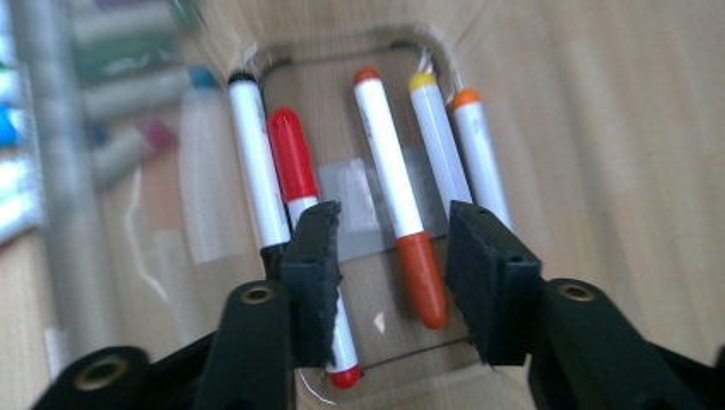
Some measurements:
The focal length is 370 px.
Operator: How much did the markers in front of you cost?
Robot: I can't tell what the markers cost from the photo.
Operator: Which is farther away in this picture, the dark orange cap near (409,241) or the spot at (508,26)? Reply in plain English.
Robot: That would be the spot at (508,26).
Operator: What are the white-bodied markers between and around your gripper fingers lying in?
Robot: They are lying in a clear, see-through plastic container.
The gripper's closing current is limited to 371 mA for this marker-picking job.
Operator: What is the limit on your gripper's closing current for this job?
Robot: The closing current is limited to 371 mA.
Operator: 9.3 cm — is the spot at (501,147) closer than that to the camera? Reply YES or NO.
Robot: NO
Operator: the depth at the spot at (113,166)? Reply in plain English.
Robot: About 18.8 cm.
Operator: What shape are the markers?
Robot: Long, thin cylinders
